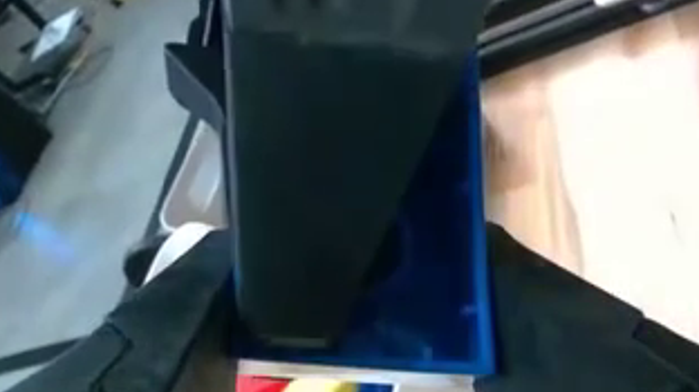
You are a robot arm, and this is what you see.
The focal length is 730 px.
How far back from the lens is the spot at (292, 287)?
8.6 cm
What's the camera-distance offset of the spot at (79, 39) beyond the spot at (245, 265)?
430.8 cm
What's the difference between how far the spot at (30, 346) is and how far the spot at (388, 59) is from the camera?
233.3 cm
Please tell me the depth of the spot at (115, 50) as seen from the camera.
395.7 cm
